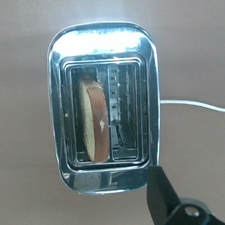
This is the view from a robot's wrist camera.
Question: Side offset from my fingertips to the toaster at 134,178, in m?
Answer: Roughly 0.080 meters right for the toaster at 134,178.

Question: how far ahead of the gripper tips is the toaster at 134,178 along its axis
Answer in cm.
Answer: 21.9 centimeters or so.

